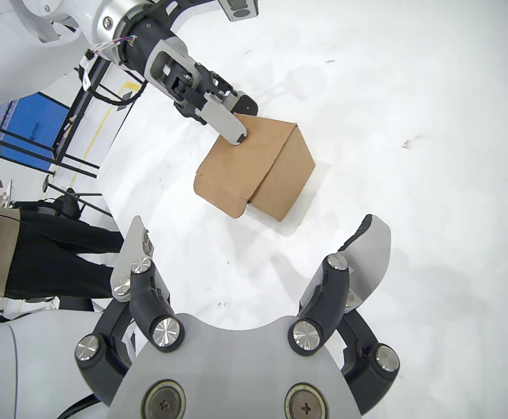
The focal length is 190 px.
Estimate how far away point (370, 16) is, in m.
0.234
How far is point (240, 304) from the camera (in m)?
0.237
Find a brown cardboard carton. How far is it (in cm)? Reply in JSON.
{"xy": [265, 172], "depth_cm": 16.8}
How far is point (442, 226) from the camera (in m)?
0.150
